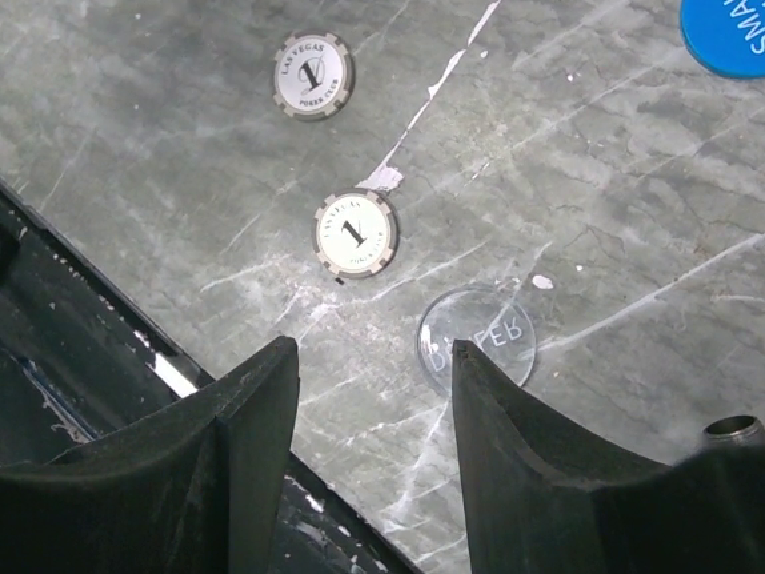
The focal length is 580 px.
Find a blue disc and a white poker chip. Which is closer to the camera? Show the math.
Blue disc: at (759, 16), depth ≈ 20.5 cm
White poker chip: at (315, 73), depth ≈ 25.7 cm
Comparison: 20.5 < 25.7
Closer: blue disc
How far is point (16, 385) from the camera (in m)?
0.313
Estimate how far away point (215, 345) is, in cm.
28.2
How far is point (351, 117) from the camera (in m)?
0.256
